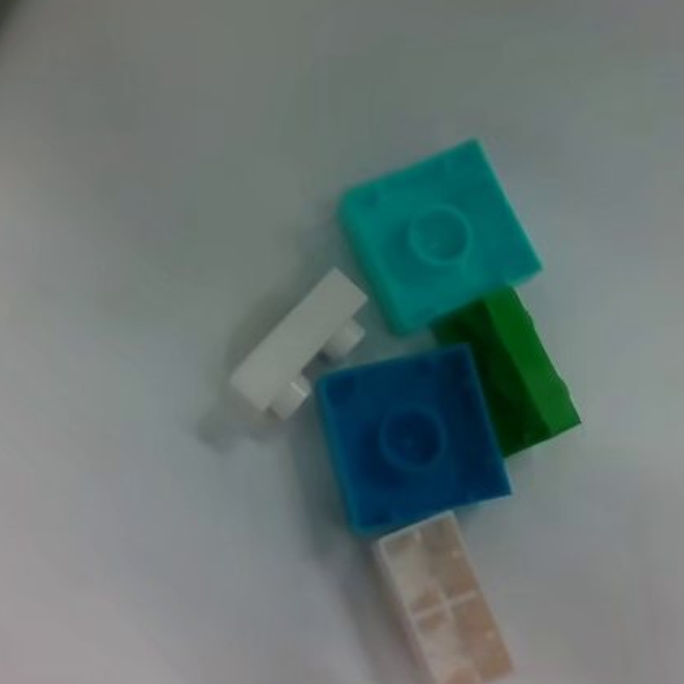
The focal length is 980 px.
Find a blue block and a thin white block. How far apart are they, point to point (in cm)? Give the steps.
Blue block: pixel (415, 453), depth: about 19.6 cm
Thin white block: pixel (318, 326), depth: about 19.4 cm
Offset across the image: about 3.2 cm
Depth offset = 19.6 - 19.4 = 0.2 cm
Total distance = sqrt(offset across the image^2 + depth offset^2) = sqrt(3.2^2 + 0.2^2) = 3.2 cm
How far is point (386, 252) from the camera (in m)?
0.204
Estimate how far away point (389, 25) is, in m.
0.223
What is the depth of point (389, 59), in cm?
22.1
